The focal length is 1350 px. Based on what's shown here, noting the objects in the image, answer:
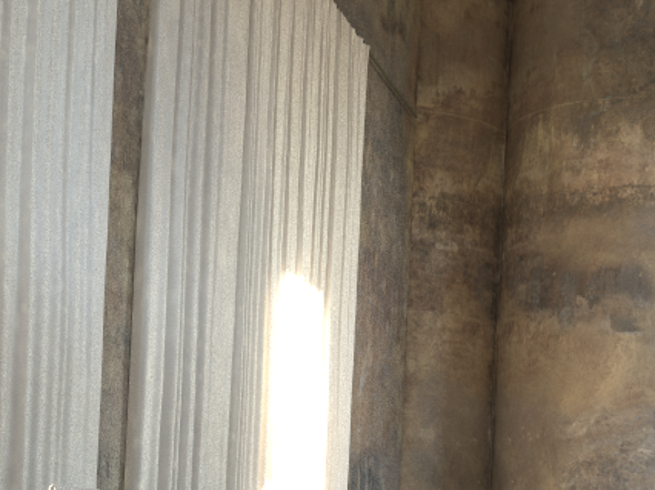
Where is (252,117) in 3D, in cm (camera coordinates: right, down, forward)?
(-90, -151, 1744)

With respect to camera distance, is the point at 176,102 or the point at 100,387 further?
the point at 176,102

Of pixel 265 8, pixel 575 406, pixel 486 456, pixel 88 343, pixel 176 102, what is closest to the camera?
pixel 88 343

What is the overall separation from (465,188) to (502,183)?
112 cm

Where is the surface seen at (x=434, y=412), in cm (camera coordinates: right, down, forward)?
(201, 309, 2549)

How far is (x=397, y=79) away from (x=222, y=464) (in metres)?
10.8

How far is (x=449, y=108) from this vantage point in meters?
26.7

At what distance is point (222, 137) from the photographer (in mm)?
16584

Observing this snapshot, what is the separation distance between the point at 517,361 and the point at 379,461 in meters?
3.63

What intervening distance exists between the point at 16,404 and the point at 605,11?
16816mm

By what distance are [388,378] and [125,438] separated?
1069 centimetres

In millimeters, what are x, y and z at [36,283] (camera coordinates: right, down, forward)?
(-2554, 350, 12248)

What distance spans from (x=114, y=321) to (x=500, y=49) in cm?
1542

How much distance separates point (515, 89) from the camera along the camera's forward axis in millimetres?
27137

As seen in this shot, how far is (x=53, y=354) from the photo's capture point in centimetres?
1238

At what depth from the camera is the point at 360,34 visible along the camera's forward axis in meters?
23.0

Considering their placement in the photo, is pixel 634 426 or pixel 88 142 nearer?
pixel 88 142

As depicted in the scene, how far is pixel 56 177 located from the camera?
500 inches

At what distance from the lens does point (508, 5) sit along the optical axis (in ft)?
92.0

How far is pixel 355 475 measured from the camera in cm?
2223

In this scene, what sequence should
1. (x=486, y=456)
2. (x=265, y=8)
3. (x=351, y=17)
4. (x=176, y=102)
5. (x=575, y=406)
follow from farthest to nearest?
(x=486, y=456) → (x=575, y=406) → (x=351, y=17) → (x=265, y=8) → (x=176, y=102)

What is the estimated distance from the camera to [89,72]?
13437 mm

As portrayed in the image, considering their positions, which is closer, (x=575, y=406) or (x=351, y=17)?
(x=351, y=17)
